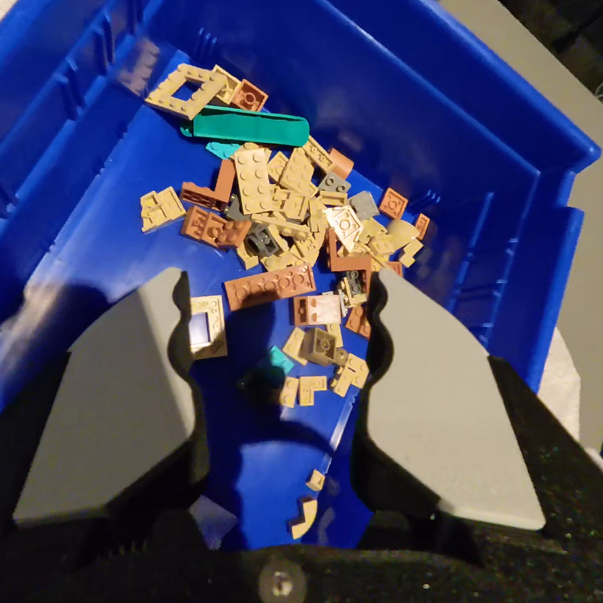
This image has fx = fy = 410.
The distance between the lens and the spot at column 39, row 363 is 186 mm.
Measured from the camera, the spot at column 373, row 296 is 121 mm away.
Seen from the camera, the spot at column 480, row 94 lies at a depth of 191 mm.
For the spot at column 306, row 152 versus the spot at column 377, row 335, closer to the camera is the spot at column 377, row 335.
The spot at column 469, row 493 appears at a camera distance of 66 mm.
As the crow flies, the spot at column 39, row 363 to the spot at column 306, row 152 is 180 mm.
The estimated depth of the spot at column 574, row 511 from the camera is 64 mm.
